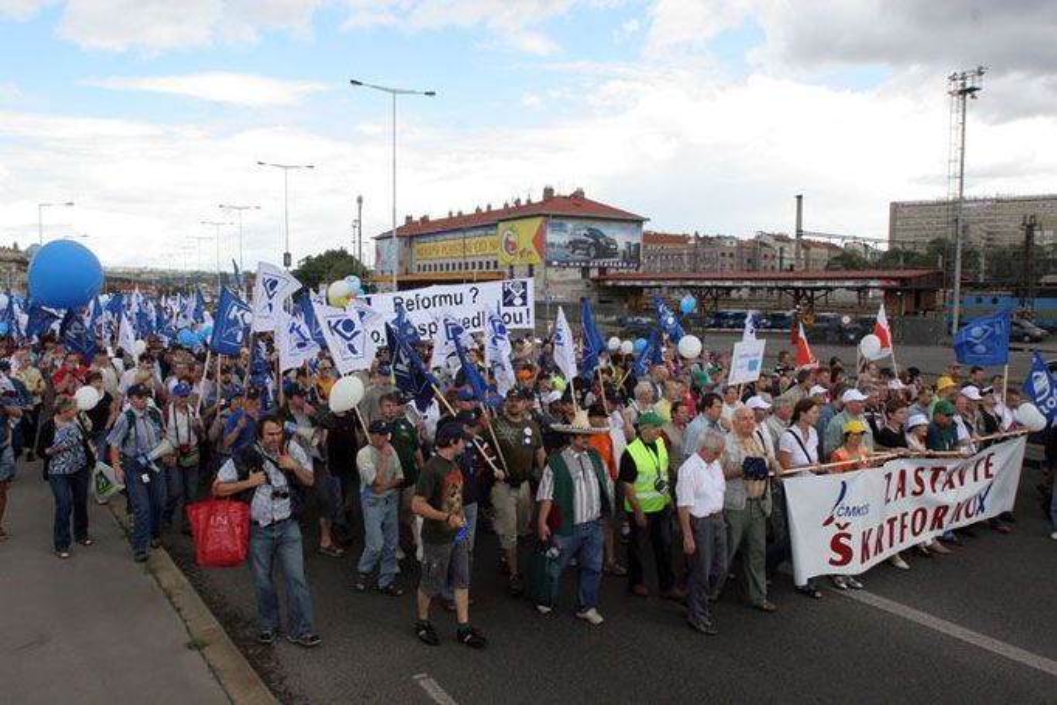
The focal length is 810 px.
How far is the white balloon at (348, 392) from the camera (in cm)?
700.8
